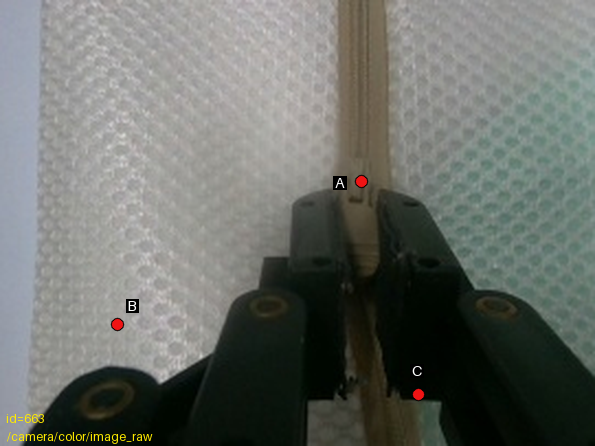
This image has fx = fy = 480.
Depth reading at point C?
7.8 cm
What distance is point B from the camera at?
11.5 cm
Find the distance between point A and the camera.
9.9 cm
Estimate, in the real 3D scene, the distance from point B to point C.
7.3 cm
